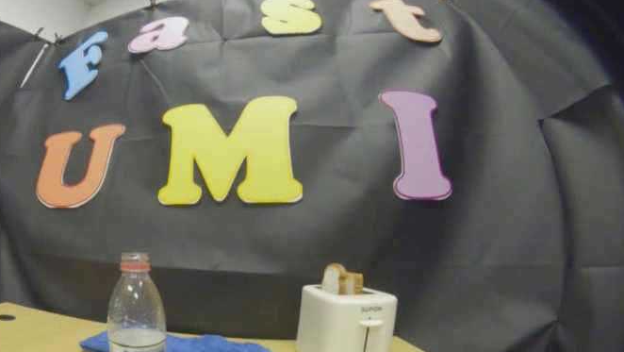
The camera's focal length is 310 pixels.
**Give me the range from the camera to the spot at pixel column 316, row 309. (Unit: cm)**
48.3

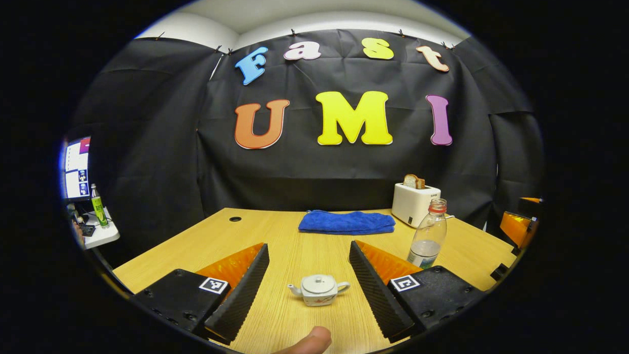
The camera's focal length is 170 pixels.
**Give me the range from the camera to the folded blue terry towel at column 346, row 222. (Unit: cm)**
51.5

